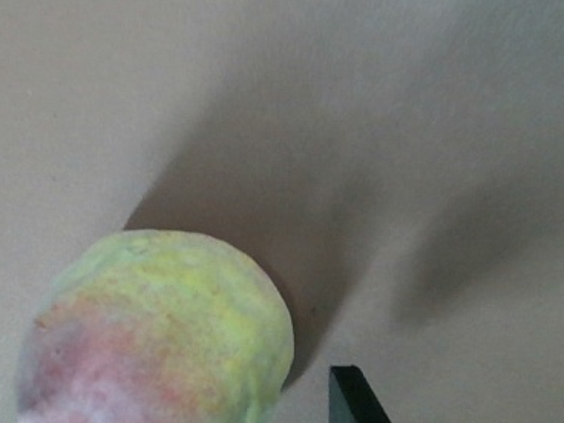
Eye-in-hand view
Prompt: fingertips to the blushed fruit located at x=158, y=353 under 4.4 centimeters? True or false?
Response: True

